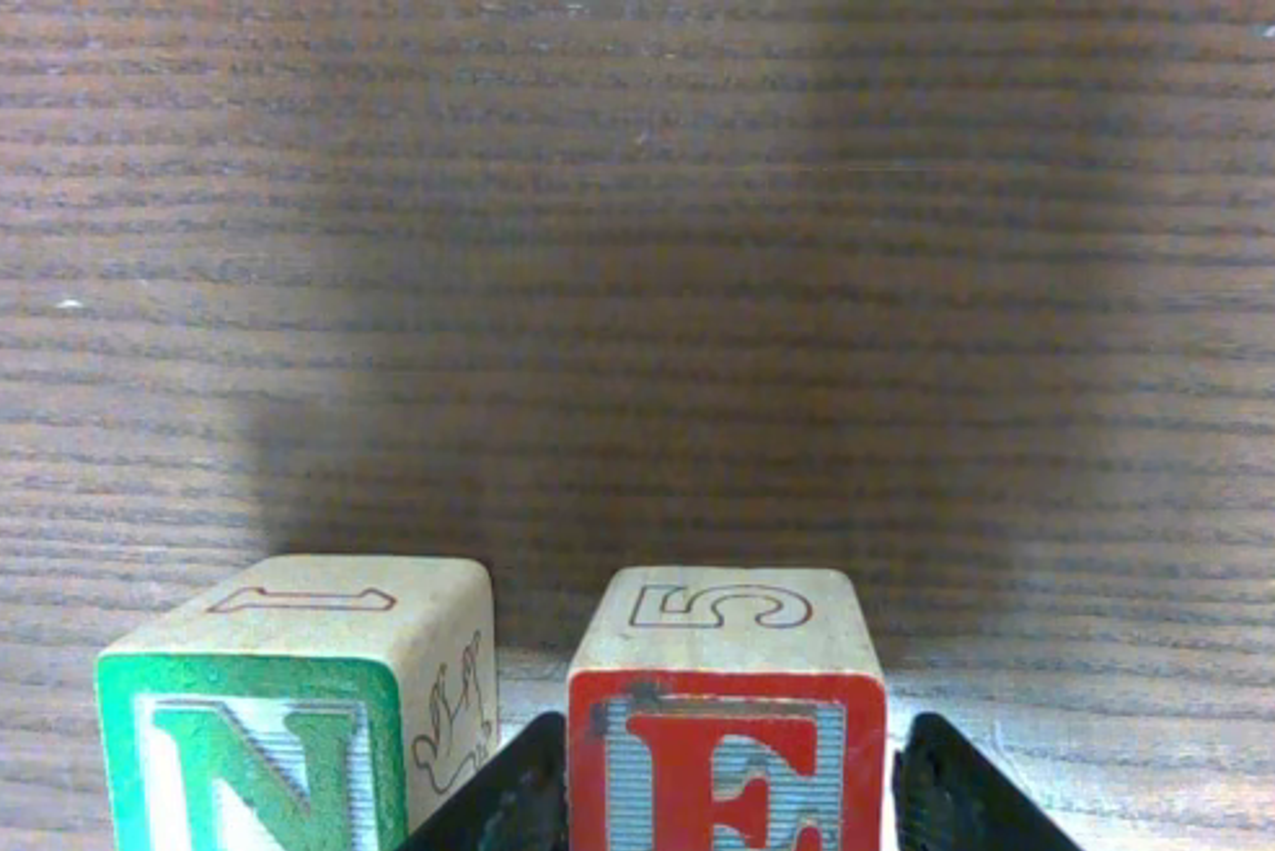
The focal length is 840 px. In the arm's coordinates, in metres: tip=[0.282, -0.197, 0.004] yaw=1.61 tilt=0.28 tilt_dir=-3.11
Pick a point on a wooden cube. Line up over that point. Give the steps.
Wooden cube: at (296, 699)
Where the gripper would land: (722, 763)
Error right in the image ≈ -0.039 m
Error up in the image ≈ 0.014 m
Image right, in the arm's axes = (cos(yaw), sin(yaw)) = (cos(1.61), sin(1.61)) = (-0.039, 0.999)
Image up, in the arm's axes = (-sin(yaw), cos(yaw)) = (-0.999, -0.039)
Move = error right × image right + error up × image up = -0.039 × (-0.039, 0.999) + 0.014 × (-0.999, -0.039) = (-0.012, -0.040) m
Goal = tip + move = (0.282, -0.197) + (-0.012, -0.040) = (0.270, -0.237) m
Length of the move = √((-0.012)² + (-0.040)²) = 0.042 m
Already lined up (within 0.02 m)? 0.042 ≥ 0.02, so no
